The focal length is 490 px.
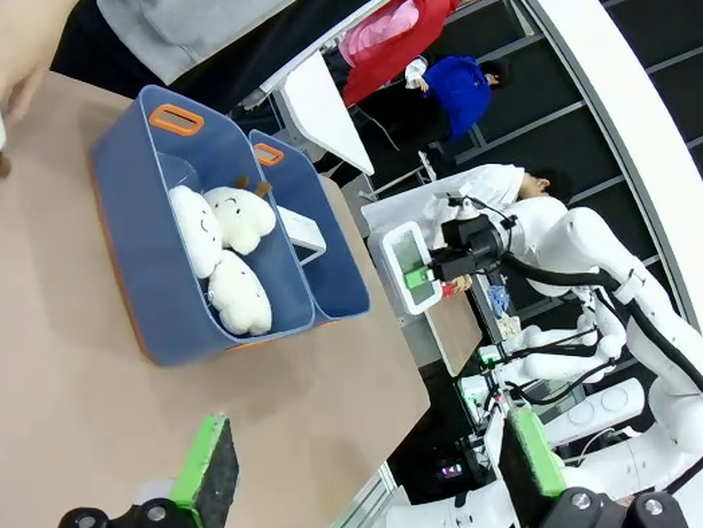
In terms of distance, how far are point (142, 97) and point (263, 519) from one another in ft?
1.481

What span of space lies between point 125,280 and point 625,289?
0.703m

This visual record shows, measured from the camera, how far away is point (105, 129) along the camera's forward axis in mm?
495

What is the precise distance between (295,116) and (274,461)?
0.925 meters

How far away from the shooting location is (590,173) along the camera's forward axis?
13.901ft

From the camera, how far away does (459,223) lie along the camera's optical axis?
0.744 metres

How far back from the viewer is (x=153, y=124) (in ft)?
1.658

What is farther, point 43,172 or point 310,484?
point 310,484

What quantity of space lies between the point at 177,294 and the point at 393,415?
0.593 meters

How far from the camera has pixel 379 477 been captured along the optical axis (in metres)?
0.997

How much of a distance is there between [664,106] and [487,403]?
356.8 centimetres

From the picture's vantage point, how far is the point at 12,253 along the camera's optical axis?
32.9 cm

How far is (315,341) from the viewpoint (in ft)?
2.439

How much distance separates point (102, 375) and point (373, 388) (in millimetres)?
566

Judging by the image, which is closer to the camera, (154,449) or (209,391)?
(154,449)

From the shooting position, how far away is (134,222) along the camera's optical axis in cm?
41.9

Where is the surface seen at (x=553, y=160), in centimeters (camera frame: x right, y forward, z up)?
(195.2, 439.2, 102.8)

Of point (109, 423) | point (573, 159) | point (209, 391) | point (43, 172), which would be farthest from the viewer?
point (573, 159)

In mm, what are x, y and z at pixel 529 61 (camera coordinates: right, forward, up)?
(1768, 4407, 2072)

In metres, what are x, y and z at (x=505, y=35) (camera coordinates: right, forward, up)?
(1.559, 4.493, 2.383)

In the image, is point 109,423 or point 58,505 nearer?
point 58,505

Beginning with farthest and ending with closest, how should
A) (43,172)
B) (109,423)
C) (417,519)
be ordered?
1. (417,519)
2. (43,172)
3. (109,423)

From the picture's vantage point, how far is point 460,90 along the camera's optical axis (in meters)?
3.049
